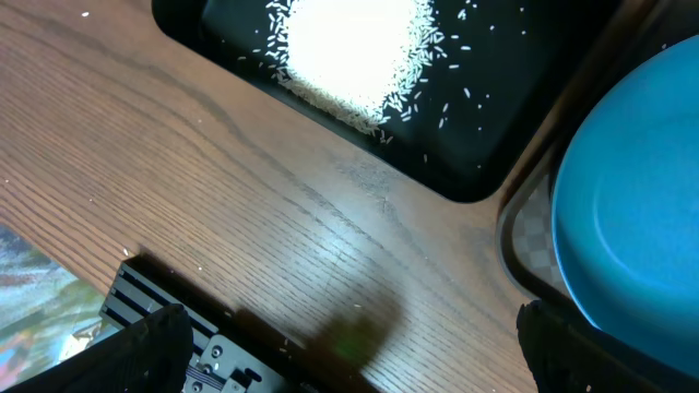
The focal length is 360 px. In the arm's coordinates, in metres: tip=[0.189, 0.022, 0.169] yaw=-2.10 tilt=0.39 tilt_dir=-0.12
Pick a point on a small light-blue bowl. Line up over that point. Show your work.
Small light-blue bowl: at (625, 217)
Spot straight below the gripper: (389, 219)
Gap right in the picture ≈ 0.161 m
Gap up in the picture ≈ 0.008 m
Picture right, in the arm's axes = (cos(yaw), sin(yaw)) = (cos(-2.10), sin(-2.10)) = (-0.505, -0.863)
Picture up, in the arm's axes = (-sin(yaw), cos(yaw)) = (0.863, -0.505)
Move = gap right · picture right + gap up · picture up = 0.161 · (-0.505, -0.863) + 0.008 · (0.863, -0.505) = (-0.074, -0.143) m
Goal = tip + move = (0.189, 0.022) + (-0.074, -0.143) = (0.115, -0.121) m
Distance to move = √((-0.074)² + (-0.143)²) = 0.161 m
Lined up before the move (within 0.02 m)? 0.161 ≥ 0.02, so no
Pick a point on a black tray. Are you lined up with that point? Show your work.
Black tray: at (518, 66)
Spot straight below the gripper: (389, 219)
Gap right in the picture ≈ 0.085 m
Gap up in the picture ≈ 0.111 m
Picture right, in the arm's axes = (cos(yaw), sin(yaw)) = (cos(-2.10), sin(-2.10)) = (-0.505, -0.863)
Picture up, in the arm's axes = (-sin(yaw), cos(yaw)) = (0.863, -0.505)
Move = gap right · picture right + gap up · picture up = 0.085 · (-0.505, -0.863) + 0.111 · (0.863, -0.505) = (0.053, -0.129) m
Goal = tip + move = (0.189, 0.022) + (0.053, -0.129) = (0.242, -0.107) m
Distance to move = √(0.053² + (-0.129)²) = 0.139 m
Lined up (within 0.02 m)? 0.139 ≥ 0.02, so no
